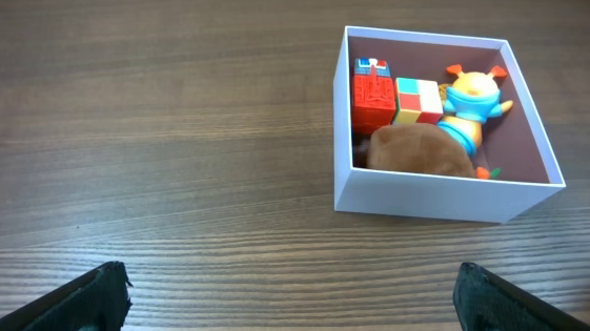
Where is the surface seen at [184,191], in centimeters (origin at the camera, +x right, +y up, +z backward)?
(-12.0, -2.8, -37.0)

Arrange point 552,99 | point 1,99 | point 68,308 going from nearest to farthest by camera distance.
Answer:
point 68,308, point 1,99, point 552,99

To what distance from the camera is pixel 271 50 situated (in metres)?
0.49

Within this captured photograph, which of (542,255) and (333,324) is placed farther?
(542,255)

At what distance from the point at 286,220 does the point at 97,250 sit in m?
0.19

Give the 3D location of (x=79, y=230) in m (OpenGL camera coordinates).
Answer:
(-0.218, -0.066, -0.342)

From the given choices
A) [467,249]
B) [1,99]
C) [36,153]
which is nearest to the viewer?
[467,249]

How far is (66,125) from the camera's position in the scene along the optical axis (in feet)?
1.33

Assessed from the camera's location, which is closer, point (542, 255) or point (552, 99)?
point (542, 255)

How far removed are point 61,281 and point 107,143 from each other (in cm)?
15.5

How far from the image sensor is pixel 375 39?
39.6cm

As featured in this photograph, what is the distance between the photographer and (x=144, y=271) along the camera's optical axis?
1.071 feet

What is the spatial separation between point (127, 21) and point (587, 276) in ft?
2.16

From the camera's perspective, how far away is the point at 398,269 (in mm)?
342

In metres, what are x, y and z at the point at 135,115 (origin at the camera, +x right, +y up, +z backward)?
(-0.197, 0.063, -0.418)

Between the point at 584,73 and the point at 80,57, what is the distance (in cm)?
72.7

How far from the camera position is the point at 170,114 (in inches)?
16.58

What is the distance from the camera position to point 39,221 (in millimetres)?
345

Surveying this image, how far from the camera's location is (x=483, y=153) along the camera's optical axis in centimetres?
41.4

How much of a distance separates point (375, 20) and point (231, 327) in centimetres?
47.5

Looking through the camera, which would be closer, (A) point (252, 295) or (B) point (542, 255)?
(A) point (252, 295)

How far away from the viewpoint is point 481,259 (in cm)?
35.3

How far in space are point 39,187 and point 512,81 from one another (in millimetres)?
525
